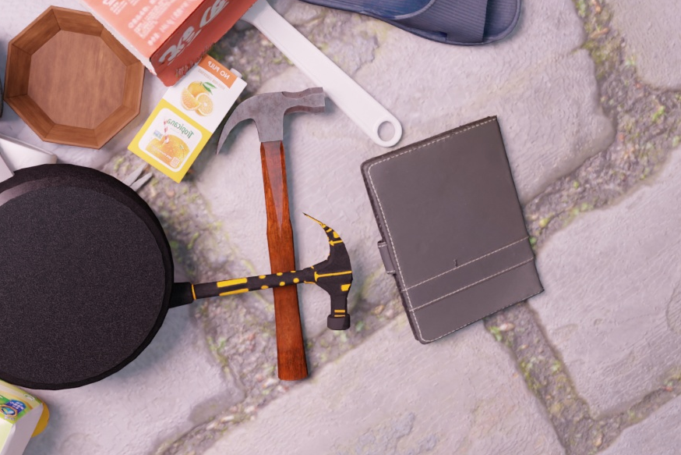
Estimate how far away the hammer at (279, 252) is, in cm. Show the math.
Opposite edges: (303, 89), (283, 380)
True size across the line of sight ≈ 29.9 cm
Size in pixels = √((303 − 283)² + (380 − 89)²) = 292 px
Focal length ≈ 710 px
Depth = focal length × true size / size in pixels = 710 × 29.9 / 292 = 72.7 cm
